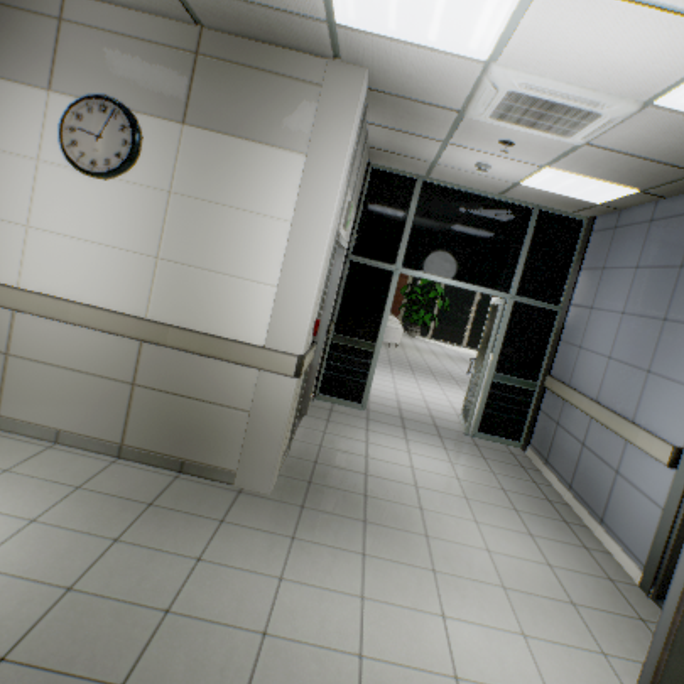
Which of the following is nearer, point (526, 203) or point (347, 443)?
point (347, 443)

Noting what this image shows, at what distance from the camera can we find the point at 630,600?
3.91 metres

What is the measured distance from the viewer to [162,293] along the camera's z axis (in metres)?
4.19

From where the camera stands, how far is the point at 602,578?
4.15 meters

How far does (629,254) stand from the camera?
571cm

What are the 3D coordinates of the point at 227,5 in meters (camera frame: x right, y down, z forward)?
(-0.71, -2.12, 3.45)

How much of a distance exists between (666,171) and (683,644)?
3928 mm

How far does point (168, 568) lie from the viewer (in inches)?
122

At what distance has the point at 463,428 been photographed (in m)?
7.77

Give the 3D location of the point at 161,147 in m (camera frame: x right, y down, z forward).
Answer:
(-1.32, -1.43, 4.05)

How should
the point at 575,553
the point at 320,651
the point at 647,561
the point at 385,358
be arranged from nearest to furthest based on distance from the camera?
1. the point at 320,651
2. the point at 647,561
3. the point at 575,553
4. the point at 385,358

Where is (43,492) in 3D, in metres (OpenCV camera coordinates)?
(-1.94, 0.98, 3.62)

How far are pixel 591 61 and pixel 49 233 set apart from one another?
3856 mm

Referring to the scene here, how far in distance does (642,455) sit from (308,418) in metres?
3.65

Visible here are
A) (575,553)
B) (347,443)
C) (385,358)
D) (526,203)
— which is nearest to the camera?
(575,553)

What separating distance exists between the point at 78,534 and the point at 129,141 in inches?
106

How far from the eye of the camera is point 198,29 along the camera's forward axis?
3935mm

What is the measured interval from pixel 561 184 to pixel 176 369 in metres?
4.38

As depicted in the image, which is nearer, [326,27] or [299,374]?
[326,27]

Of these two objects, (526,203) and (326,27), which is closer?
(326,27)

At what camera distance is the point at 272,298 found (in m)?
4.14

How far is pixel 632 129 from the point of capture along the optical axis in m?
3.70

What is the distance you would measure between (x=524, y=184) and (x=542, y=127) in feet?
7.56
